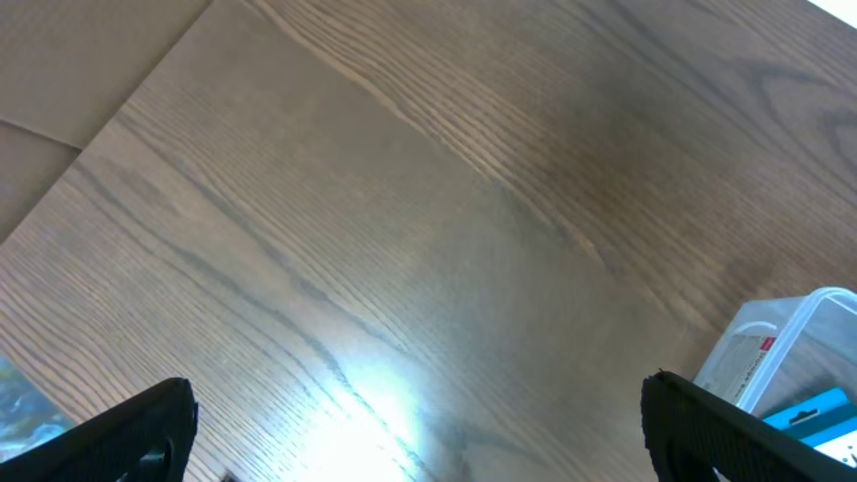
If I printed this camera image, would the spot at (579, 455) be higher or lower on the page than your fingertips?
lower

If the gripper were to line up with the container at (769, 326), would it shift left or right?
right

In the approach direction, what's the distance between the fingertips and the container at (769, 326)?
21.4 cm

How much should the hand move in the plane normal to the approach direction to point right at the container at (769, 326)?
27.5 cm right, 14.3 cm down

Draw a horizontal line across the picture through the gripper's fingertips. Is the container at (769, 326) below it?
no

